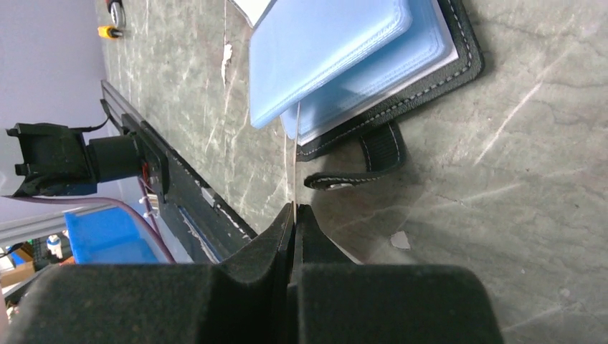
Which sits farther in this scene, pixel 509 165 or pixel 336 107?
pixel 336 107

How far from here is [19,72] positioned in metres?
0.556

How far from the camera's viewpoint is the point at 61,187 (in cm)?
37.7

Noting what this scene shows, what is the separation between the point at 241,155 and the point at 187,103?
109 millimetres

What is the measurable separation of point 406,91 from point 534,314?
0.293 ft

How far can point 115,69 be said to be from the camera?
0.539 metres

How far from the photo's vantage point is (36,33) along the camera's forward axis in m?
0.546

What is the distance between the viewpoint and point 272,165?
0.209 meters

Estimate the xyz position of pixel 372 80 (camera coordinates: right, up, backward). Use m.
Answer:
(0.025, 0.036, -0.124)

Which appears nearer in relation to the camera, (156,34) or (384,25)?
(384,25)

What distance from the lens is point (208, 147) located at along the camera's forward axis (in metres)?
0.288

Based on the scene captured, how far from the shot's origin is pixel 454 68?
0.105m

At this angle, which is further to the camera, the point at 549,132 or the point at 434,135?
the point at 434,135

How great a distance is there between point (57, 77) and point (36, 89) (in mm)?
42

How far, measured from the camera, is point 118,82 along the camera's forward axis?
0.535 meters

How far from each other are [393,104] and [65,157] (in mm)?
416

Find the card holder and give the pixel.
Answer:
(358, 57)

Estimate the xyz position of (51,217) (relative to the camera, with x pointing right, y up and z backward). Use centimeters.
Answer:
(-56.1, -10.2, -66.7)
